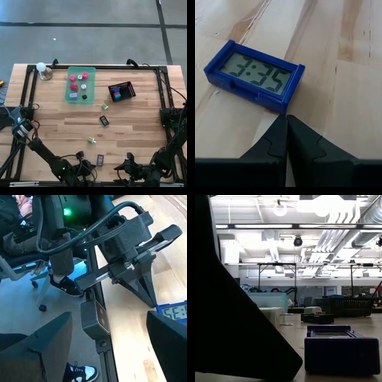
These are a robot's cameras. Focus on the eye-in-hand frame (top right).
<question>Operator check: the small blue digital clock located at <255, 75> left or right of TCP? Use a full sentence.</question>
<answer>To reach the small blue digital clock located at <255, 75>, the hand has to go left.</answer>
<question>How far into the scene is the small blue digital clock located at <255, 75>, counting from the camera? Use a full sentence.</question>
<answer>The small blue digital clock located at <255, 75> lies at roughly 4.1 inches from the camera.</answer>
